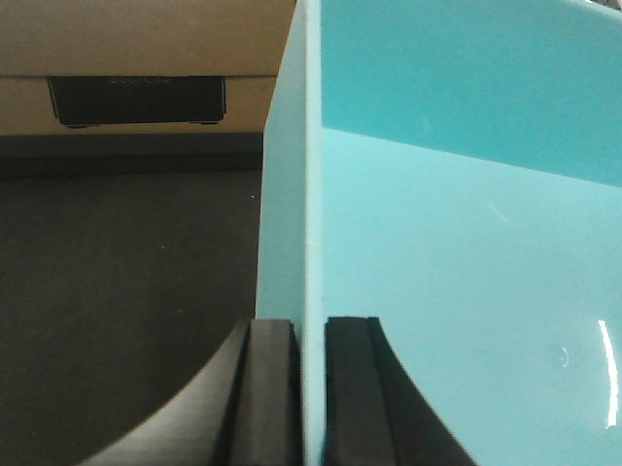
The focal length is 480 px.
Operator: Given 120 cm, is the point at (112,128) nearer the camera than that?
Robot: Yes.
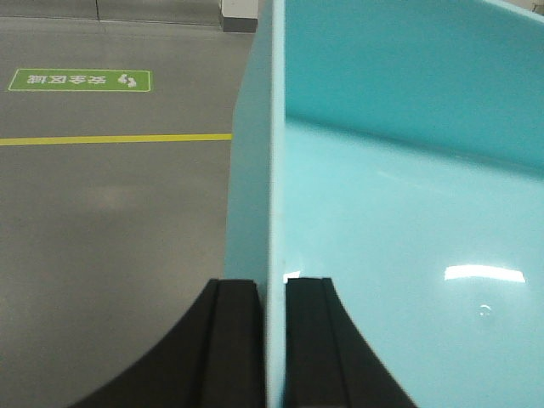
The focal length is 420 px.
Operator: Given 50 cm, is the blue bin located at (407,213) nearer the camera than that?
Robot: Yes.
